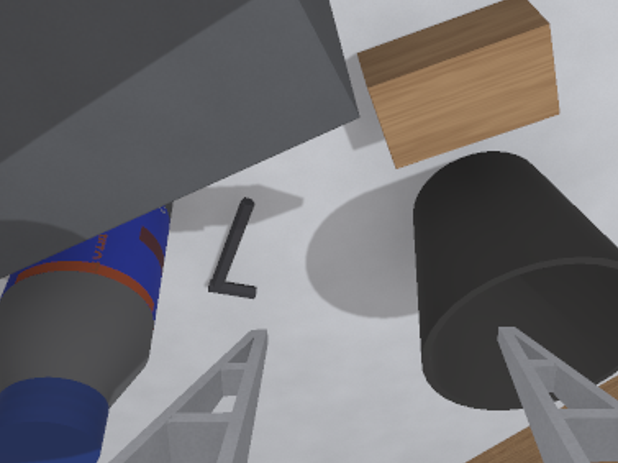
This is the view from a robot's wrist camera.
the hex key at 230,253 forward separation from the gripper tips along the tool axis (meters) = 0.104
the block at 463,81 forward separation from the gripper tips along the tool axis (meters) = 0.062
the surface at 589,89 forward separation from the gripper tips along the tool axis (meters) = 0.101
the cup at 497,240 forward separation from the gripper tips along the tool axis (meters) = 0.047
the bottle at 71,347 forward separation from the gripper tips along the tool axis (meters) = 0.007
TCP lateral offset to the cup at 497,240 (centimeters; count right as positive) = 4.2
